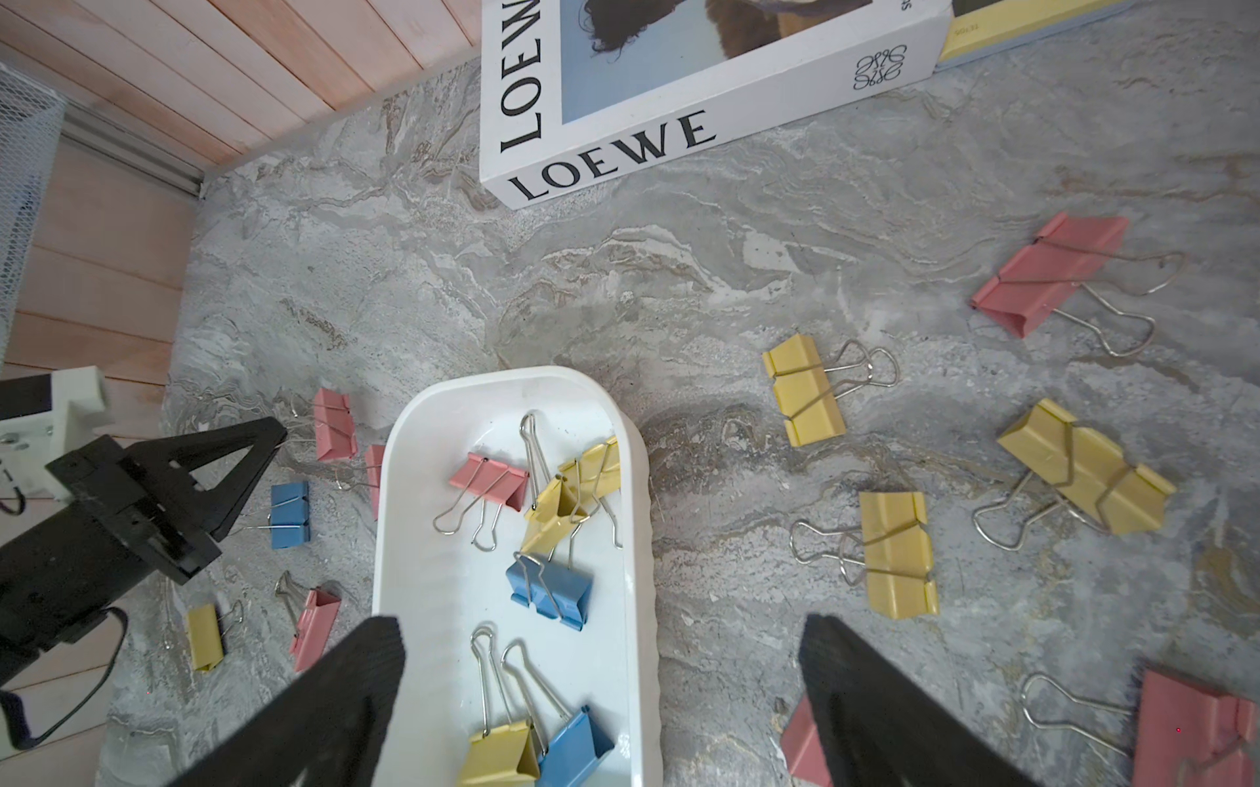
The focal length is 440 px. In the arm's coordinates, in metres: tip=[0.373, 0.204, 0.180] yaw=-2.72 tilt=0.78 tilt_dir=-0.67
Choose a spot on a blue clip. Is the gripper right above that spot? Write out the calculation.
Blue clip: pixel (558, 591)
Spot straight below the gripper: (733, 550)
Gap right in the image ≈ -0.099 m
Gap up in the image ≈ -0.026 m
Image right, in the arm's axes = (cos(yaw), sin(yaw)) = (cos(-2.72), sin(-2.72)) = (-0.912, -0.409)
Image up, in the arm's axes = (-sin(yaw), cos(yaw)) = (0.409, -0.912)
Move = gap right · image right + gap up · image up = -0.099 · (-0.912, -0.409) + (-0.026) · (0.409, -0.912) = (0.080, 0.064) m
Goal = tip + move = (0.373, 0.204) + (0.080, 0.064) = (0.453, 0.268) m
Length of the move = √(0.080² + 0.064²) = 0.102 m
Lined up (within 0.02 m)? 0.102 ≥ 0.02, so no
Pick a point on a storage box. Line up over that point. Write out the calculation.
Storage box: pixel (619, 86)
Spot straight below the gripper: (733, 550)
Gap right in the image ≈ -0.048 m
Gap up in the image ≈ 0.258 m
Image right, in the arm's axes = (cos(yaw), sin(yaw)) = (cos(-2.72), sin(-2.72)) = (-0.912, -0.409)
Image up, in the arm's axes = (-sin(yaw), cos(yaw)) = (0.409, -0.912)
Move = gap right · image right + gap up · image up = -0.048 · (-0.912, -0.409) + 0.258 · (0.409, -0.912) = (0.149, -0.216) m
Goal = tip + move = (0.373, 0.204) + (0.149, -0.216) = (0.522, -0.012) m
Length of the move = √(0.149² + (-0.216)²) = 0.262 m
Lined up to begin with (within 0.02 m)? 0.262 ≥ 0.02, so no
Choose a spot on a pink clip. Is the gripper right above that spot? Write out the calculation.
Pink clip: pixel (335, 422)
Spot straight below the gripper: (733, 550)
Gap right in the image ≈ -0.311 m
Gap up in the image ≈ 0.078 m
Image right, in the arm's axes = (cos(yaw), sin(yaw)) = (cos(-2.72), sin(-2.72)) = (-0.912, -0.409)
Image up, in the arm's axes = (-sin(yaw), cos(yaw)) = (0.409, -0.912)
Move = gap right · image right + gap up · image up = -0.311 · (-0.912, -0.409) + 0.078 · (0.409, -0.912) = (0.316, 0.056) m
Goal = tip + move = (0.373, 0.204) + (0.316, 0.056) = (0.689, 0.260) m
Length of the move = √(0.316² + 0.056²) = 0.321 m
Lined up (within 0.02 m)? 0.321 ≥ 0.02, so no
